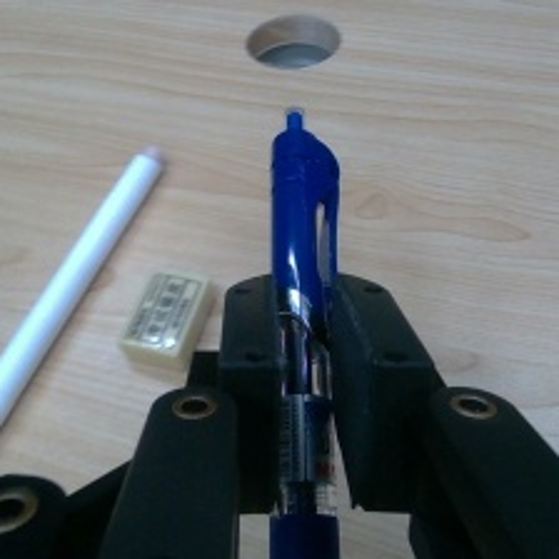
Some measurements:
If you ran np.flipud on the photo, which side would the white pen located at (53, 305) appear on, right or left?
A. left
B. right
A. left
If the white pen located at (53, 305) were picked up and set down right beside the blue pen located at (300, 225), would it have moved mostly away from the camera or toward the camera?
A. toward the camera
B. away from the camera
A. toward the camera
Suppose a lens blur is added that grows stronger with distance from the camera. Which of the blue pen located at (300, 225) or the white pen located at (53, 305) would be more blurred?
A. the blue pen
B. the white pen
B. the white pen
